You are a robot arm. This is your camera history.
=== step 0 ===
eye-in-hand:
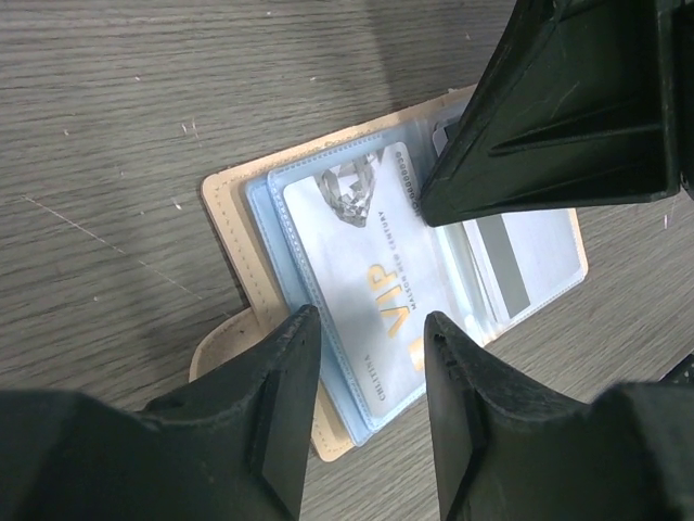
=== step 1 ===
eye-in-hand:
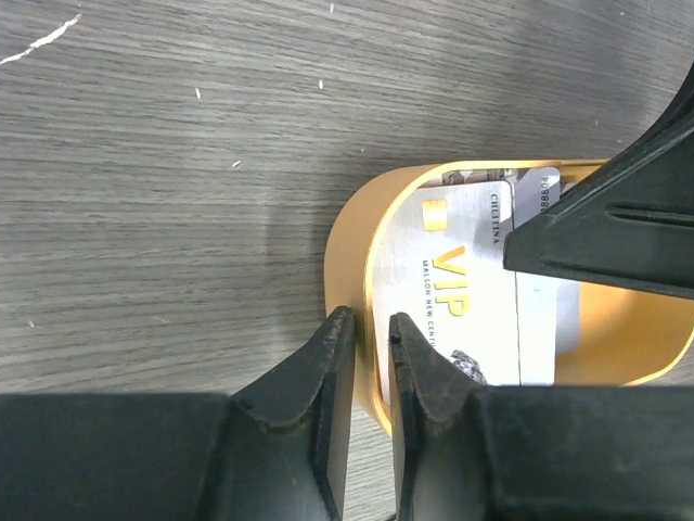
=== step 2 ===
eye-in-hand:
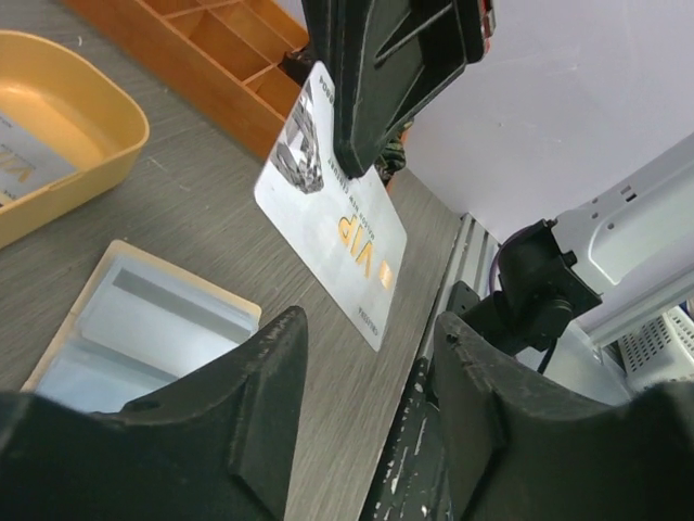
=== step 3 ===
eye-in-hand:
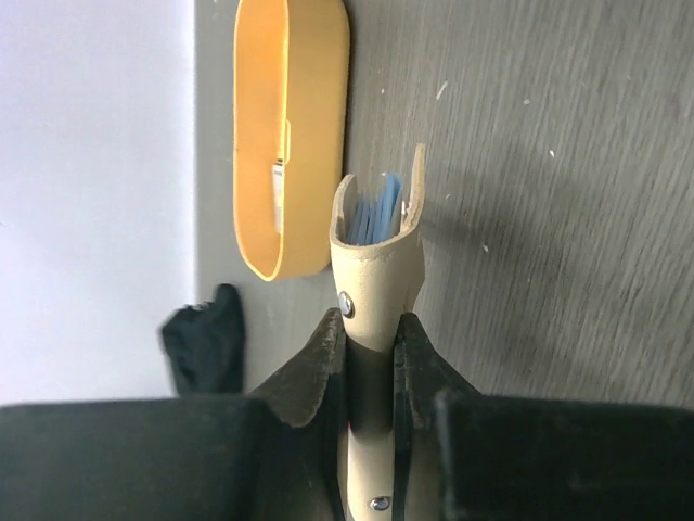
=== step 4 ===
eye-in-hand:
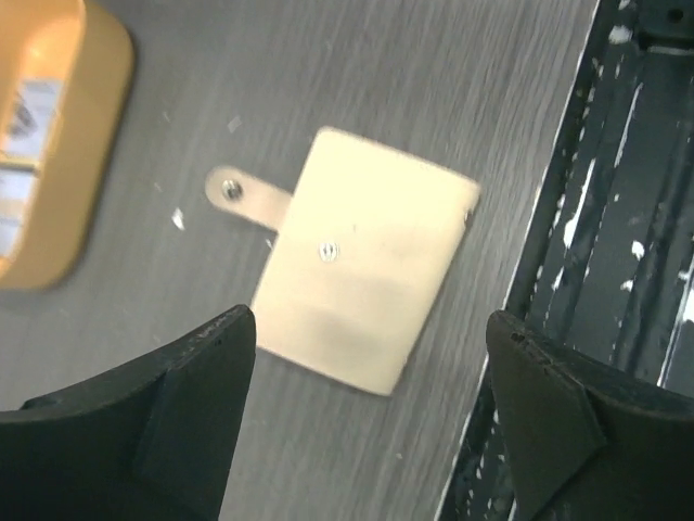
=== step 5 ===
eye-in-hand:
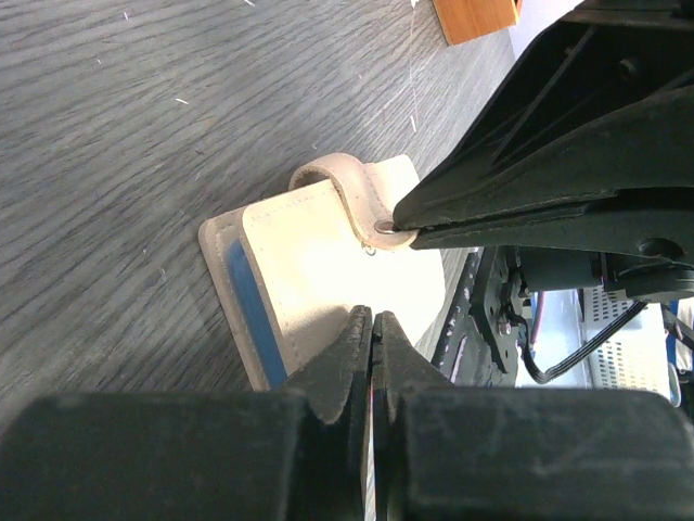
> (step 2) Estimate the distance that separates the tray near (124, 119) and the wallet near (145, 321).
Just about 14.5 cm.
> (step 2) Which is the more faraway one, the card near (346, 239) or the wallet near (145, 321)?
Farther: the wallet
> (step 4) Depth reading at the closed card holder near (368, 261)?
Maybe 20.9 cm.
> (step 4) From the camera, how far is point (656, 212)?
Around 19.3 cm.
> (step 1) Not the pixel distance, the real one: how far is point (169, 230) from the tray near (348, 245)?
5.8 cm
